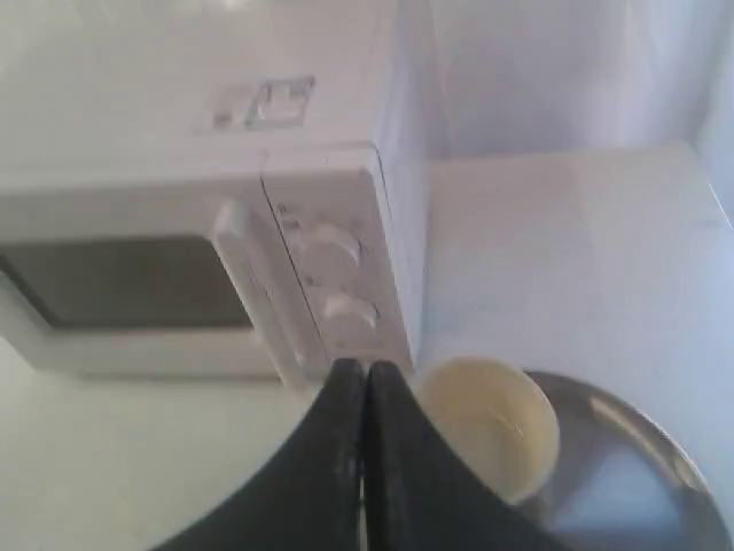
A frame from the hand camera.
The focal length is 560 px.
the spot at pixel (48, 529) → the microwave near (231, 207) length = 37.7 cm
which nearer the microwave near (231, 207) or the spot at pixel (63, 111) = the microwave near (231, 207)
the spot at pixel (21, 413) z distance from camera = 65.2 cm
